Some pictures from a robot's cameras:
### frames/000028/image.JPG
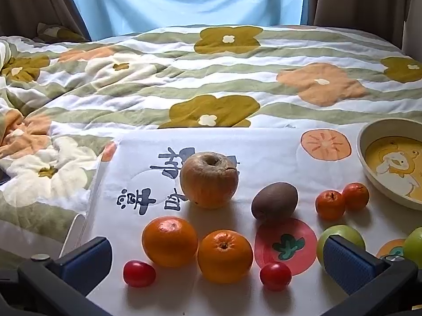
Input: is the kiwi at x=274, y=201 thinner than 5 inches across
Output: yes
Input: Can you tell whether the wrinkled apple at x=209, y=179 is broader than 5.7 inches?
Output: no
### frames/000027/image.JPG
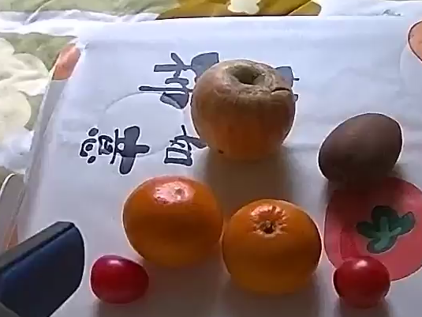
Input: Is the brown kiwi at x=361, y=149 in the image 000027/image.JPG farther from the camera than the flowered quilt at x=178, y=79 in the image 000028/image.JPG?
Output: no
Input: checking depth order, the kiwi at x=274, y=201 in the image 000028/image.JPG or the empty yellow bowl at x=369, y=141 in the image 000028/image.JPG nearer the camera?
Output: the kiwi
